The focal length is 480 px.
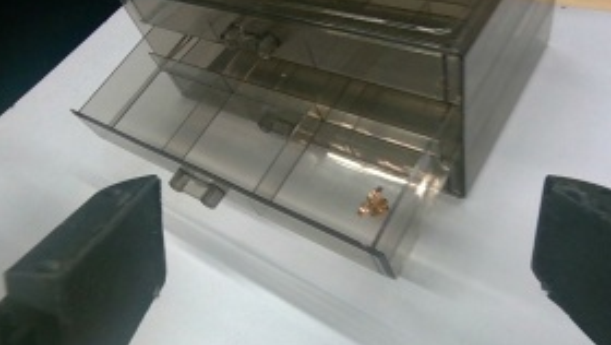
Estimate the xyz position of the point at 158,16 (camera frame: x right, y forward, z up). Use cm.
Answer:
(-9.5, 30.4, 10.0)

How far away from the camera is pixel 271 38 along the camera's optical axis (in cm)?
24.6

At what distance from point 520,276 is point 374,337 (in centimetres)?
7.6

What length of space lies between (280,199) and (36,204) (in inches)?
7.74

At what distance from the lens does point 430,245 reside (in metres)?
0.249

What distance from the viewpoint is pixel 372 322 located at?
0.235 m

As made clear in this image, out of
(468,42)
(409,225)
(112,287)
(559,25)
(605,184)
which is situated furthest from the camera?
(559,25)

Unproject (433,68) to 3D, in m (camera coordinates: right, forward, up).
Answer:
(0.052, 0.193, 0.042)

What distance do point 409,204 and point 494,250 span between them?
0.205ft

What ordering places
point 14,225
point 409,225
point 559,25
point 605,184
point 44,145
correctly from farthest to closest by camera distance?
point 44,145, point 14,225, point 559,25, point 605,184, point 409,225

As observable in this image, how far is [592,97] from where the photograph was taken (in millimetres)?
273

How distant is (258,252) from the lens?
0.276 m

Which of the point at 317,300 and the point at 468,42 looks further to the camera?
the point at 317,300

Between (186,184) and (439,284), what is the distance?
143 millimetres

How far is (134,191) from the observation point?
0.276 feet

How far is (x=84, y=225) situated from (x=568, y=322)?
212mm

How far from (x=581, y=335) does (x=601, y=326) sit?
0.153m

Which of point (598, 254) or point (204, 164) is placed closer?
point (598, 254)

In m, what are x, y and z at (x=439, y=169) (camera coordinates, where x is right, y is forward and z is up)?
(0.065, 0.228, 0.002)

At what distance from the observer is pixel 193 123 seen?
1.158 ft

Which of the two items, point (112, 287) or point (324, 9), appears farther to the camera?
point (324, 9)

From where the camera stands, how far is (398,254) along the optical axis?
0.217 meters

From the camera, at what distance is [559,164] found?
255 mm
